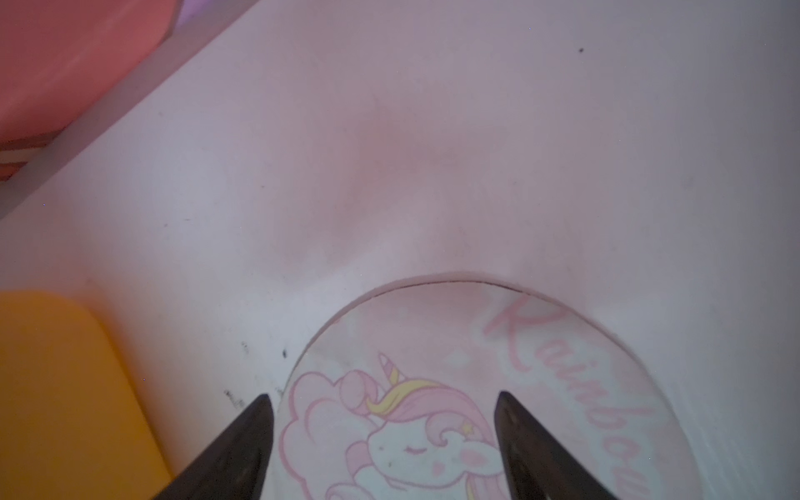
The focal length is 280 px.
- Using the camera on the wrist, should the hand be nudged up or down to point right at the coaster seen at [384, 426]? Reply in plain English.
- That's a move down.
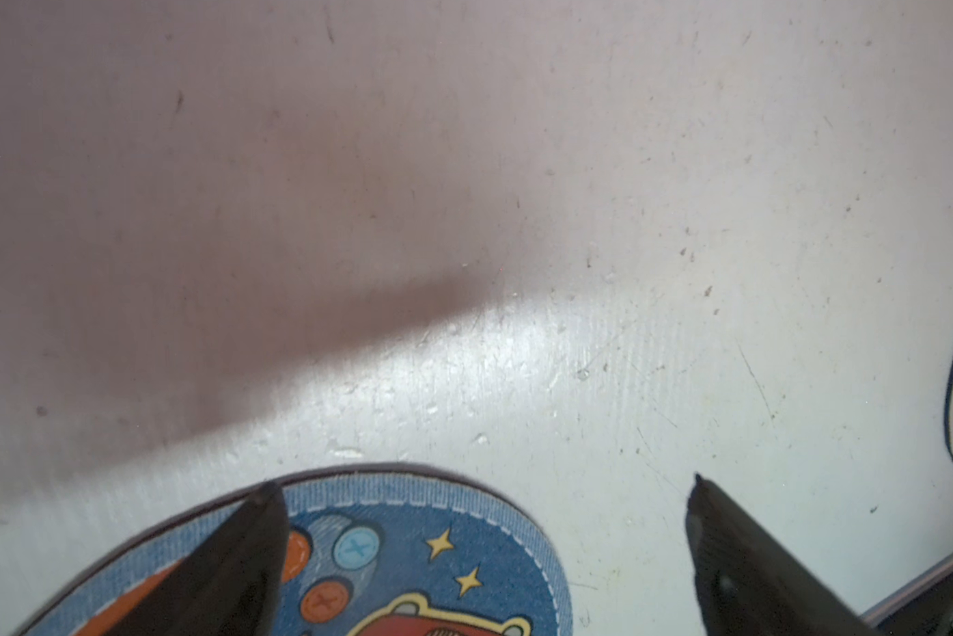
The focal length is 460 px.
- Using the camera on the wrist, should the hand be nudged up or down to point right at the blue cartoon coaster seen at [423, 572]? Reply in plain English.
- That's a move down.
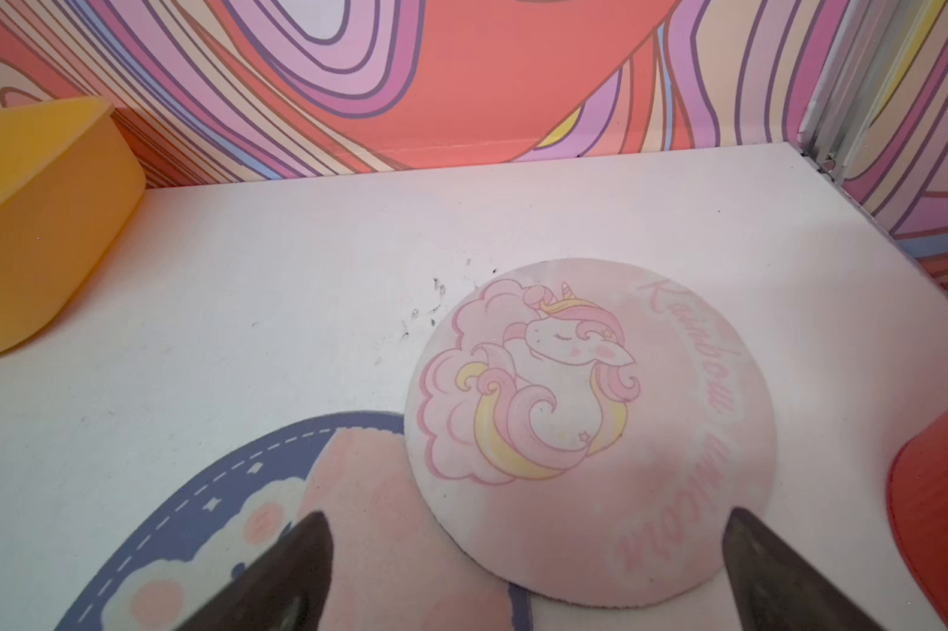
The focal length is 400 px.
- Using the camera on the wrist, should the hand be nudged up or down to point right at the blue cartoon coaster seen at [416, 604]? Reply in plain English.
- That's a move down.
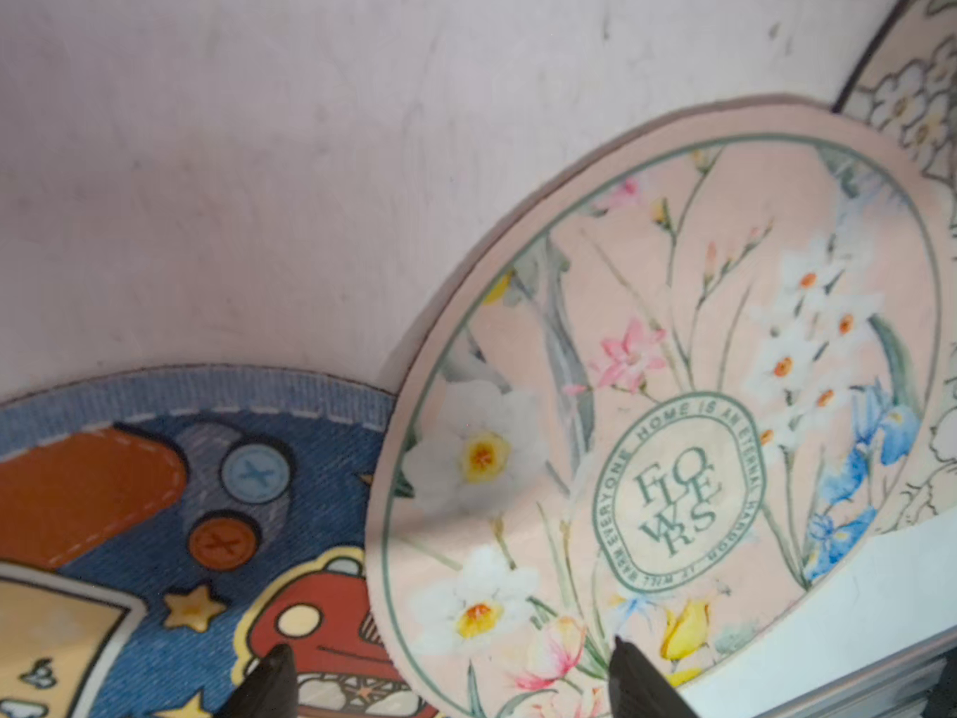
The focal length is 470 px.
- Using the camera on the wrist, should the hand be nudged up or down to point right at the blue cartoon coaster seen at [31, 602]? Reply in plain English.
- That's a move up.
